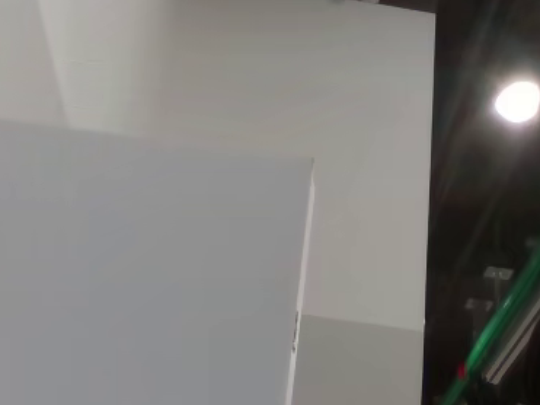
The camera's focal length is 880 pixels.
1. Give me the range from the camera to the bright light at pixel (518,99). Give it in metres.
~3.727 metres.
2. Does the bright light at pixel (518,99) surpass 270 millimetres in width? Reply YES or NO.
NO.
